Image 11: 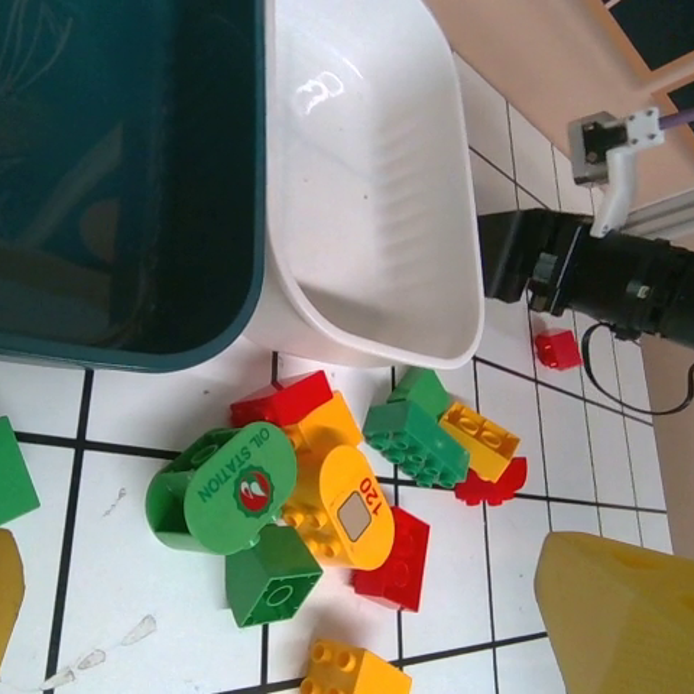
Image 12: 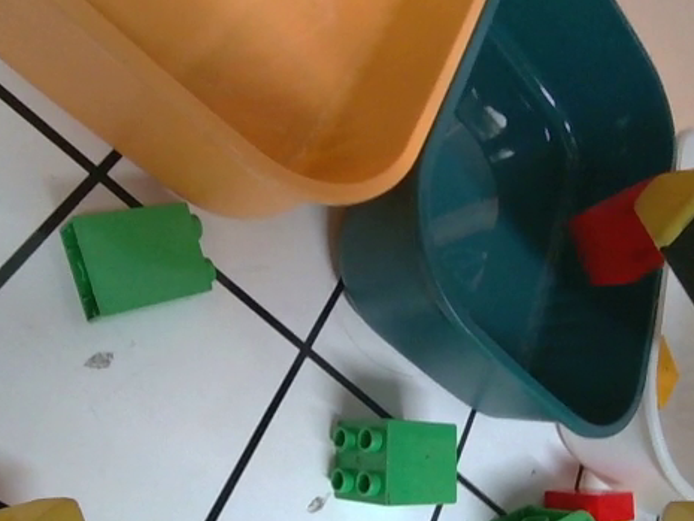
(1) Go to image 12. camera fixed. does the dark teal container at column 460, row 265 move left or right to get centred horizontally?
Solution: left
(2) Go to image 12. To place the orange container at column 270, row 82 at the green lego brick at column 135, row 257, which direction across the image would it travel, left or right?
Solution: left
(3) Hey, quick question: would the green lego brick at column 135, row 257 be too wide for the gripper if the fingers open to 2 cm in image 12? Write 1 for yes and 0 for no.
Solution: 1
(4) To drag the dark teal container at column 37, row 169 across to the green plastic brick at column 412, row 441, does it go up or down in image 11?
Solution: down
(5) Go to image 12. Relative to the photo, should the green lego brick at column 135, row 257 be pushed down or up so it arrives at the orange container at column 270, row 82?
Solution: up
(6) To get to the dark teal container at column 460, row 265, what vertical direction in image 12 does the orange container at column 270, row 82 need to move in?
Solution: down
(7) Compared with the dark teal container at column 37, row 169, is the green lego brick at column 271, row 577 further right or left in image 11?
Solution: right
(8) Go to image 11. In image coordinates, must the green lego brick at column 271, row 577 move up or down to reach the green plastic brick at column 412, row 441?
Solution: up
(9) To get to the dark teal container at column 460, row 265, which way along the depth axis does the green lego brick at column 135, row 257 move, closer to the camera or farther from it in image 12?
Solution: farther
